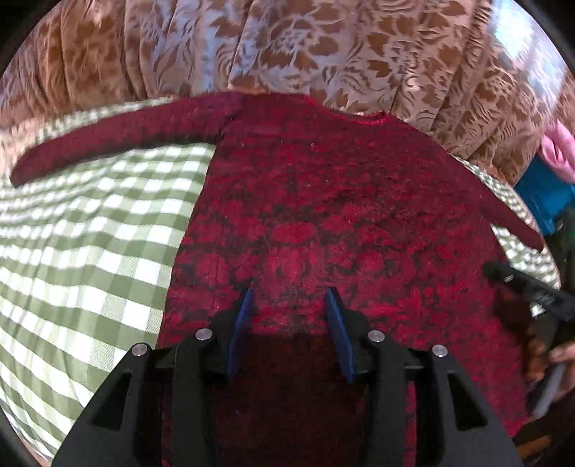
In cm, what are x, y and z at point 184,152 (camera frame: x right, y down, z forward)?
(-10.6, -9.0, 19.9)

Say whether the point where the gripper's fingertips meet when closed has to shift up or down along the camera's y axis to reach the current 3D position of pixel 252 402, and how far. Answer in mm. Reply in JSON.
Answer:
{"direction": "down", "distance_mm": 38}

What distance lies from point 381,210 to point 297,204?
0.076 m

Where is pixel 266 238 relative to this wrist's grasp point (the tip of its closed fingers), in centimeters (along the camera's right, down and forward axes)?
(-1.2, -3.6, 0.0)

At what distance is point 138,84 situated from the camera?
29.4cm

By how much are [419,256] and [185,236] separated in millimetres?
165

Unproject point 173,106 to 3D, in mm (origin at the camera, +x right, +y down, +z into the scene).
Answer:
(-157, -186, 236)

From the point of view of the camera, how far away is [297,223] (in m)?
0.144

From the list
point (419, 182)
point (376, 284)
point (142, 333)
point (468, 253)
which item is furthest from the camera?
point (419, 182)

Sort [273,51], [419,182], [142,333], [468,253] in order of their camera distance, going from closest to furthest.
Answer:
[142,333] < [468,253] < [419,182] < [273,51]

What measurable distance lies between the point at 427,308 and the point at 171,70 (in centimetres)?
53.3

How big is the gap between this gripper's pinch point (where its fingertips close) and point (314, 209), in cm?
6.5

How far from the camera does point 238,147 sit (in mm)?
197

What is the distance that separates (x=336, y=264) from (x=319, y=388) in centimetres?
7.1

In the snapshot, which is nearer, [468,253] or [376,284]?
[376,284]

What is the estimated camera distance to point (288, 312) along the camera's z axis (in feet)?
0.352

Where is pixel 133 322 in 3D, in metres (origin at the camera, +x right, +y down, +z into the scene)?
(-0.080, 0.043, 0.090)

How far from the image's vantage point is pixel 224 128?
216mm

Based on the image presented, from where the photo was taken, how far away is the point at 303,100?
32.4 centimetres

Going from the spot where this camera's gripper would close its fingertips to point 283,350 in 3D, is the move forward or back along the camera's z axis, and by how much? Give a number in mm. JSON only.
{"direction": "back", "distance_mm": 34}

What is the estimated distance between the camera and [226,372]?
6.2cm

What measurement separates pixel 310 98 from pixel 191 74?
245mm

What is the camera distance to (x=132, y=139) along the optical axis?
7.20 inches

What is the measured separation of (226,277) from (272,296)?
2.6cm

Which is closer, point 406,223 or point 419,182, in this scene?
point 406,223

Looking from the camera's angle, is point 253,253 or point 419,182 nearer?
point 253,253

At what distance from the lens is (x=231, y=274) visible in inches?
4.39
